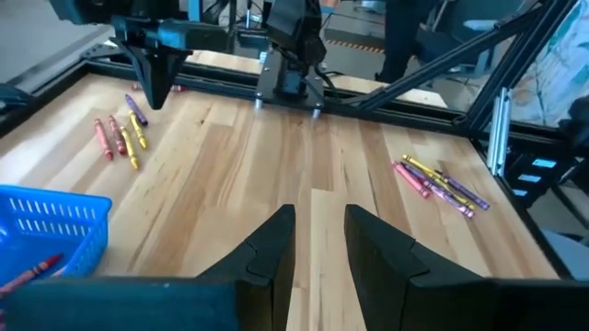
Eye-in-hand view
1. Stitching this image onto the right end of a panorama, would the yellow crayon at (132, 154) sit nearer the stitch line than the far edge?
yes
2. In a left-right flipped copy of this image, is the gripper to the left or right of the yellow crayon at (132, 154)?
left
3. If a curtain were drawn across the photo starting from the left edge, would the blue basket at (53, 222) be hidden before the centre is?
yes
